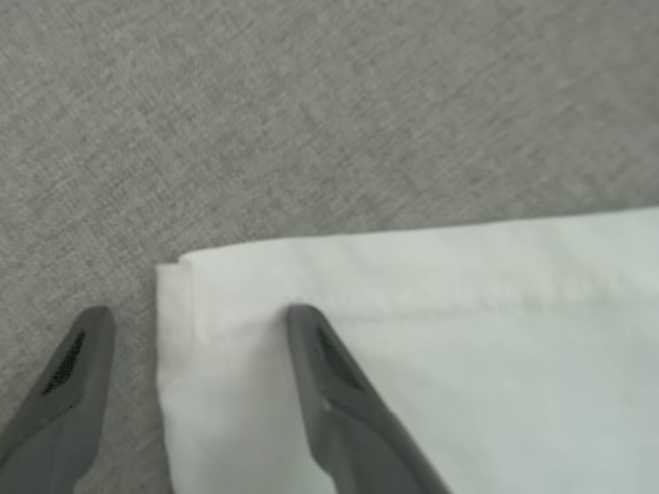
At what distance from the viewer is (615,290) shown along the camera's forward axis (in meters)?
0.11

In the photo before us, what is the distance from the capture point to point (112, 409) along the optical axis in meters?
0.09

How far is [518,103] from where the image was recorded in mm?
118

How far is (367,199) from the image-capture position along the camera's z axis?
10.7 cm

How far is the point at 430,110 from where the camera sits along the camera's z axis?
0.371 feet

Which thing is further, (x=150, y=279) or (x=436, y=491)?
(x=150, y=279)

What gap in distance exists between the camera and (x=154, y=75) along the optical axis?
4.00 inches

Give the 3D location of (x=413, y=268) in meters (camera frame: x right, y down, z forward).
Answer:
(0.016, 0.004, 0.106)

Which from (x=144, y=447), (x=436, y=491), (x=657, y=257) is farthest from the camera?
(x=657, y=257)

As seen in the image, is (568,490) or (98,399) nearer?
(98,399)

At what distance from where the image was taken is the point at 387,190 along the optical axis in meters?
0.11

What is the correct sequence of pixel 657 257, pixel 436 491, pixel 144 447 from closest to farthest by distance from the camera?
pixel 436 491, pixel 144 447, pixel 657 257

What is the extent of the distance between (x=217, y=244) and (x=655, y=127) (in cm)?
9.7

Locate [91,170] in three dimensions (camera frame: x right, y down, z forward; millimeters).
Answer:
(-47, -16, 96)

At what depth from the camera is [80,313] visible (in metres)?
0.09

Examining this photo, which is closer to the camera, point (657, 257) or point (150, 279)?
point (150, 279)

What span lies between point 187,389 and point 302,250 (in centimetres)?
3.5

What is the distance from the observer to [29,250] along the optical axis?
91 millimetres

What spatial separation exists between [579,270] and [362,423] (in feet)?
0.19

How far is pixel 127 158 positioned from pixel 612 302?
100 mm

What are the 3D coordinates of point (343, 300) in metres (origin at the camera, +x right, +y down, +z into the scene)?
(0.003, 0.011, 0.102)

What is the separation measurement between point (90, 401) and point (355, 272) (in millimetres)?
55

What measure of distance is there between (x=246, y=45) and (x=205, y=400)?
2.87 inches
